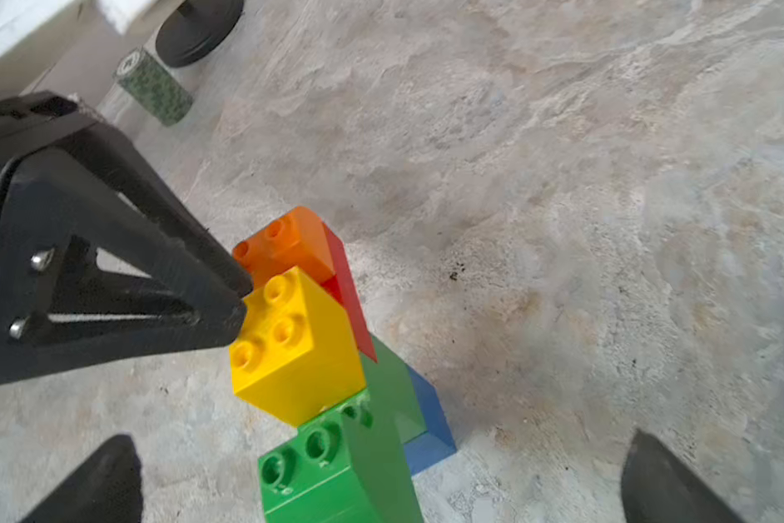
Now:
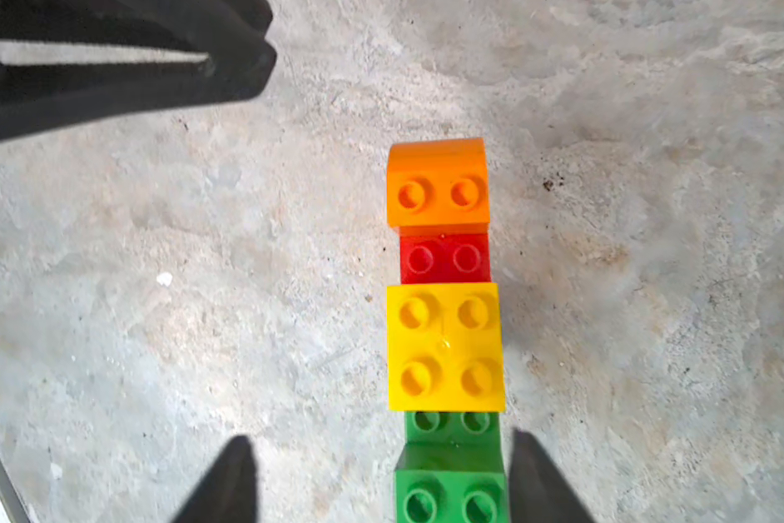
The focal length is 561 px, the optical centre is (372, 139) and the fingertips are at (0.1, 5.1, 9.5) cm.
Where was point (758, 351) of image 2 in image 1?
[684, 310]
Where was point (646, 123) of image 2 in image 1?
[506, 192]
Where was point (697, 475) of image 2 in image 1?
[699, 461]
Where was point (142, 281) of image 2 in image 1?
out of view
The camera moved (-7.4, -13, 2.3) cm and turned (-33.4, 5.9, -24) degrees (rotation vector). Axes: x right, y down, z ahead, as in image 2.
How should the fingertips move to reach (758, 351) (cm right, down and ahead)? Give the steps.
Same point in image 1: (684, 310)
Lens distortion: small
Without the rotation = (684, 310) rotated by (33.4, -5.9, 24) degrees = (577, 75)
Shift in y = 75 - 351 = -276 px
Pixels from centre = 75 - 139 = -64 px
Depth = (focal length * move down - pixels from centre * move ahead) / shift = (561 * (-13) - (-64) * 2.3) / (-276) = (-7293 - (-147.2)) / (-276) = -7145.8 / (-276) = 25.9 cm
Right of the camera ≈ 17.9 cm
Down from the camera ≈ 9.1 cm
Offset = (right, down, depth) - fingertips = (17.9, 9.1, 25.9) - (0.1, 5.1, 9.5) = (17.8, 4.0, 16.4) cm
If I closed now, would that point be between the fingertips? no
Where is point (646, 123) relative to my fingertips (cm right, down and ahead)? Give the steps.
Same point in image 1: (506, 192)
Lens distortion: small
Without the rotation = (506, 192) rotated by (33.4, -5.9, 24) degrees = (493, -101)
Shift in y = -101 - 123 = -224 px
Pixels from centre = -101 - 139 = -240 px
Depth = (focal length * move down - pixels from centre * move ahead) / shift = (561 * (-13) - (-240) * 2.3) / (-224) = (-7293 - (-552)) / (-224) = -6741 / (-224) = 30.1 cm
Right of the camera = (x - centre x) * depth / focal length = (646 - 372) * 30.1 / 561 = 14.7 cm
Down from the camera = (y - centre y) * depth / focal length = (123 - 139) * 30.1 / 561 = -0.9 cm
Offset = (right, down, depth) - fingertips = (14.7, -0.9, 30.1) - (0.1, 5.1, 9.5) = (14.6, -6.0, 20.6) cm
If I closed now, would that point be between the fingertips? no
